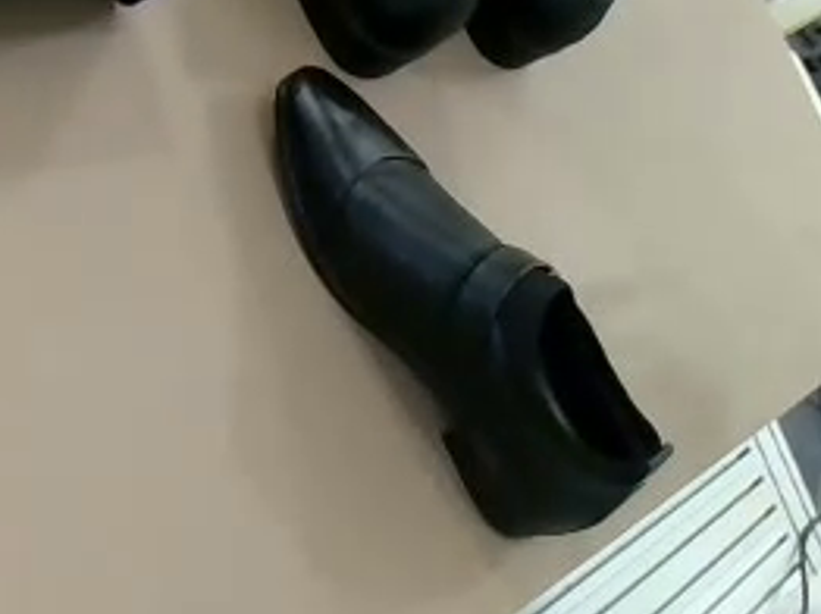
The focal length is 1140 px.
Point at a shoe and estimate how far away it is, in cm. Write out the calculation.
Position in the image: (549, 443)
Edge pixels: (299, 70), (603, 515)
Span in pixels = √((603 − 299)² + (515 − 70)²) = 539 px
Actual span ≈ 27.1 cm
Distance = focal length × actual span ÷ span in pixels = 1140 × 27.1 ÷ 539 = 57.3 cm
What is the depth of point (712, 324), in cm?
79.5
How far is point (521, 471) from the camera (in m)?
0.55
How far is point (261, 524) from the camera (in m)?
0.50
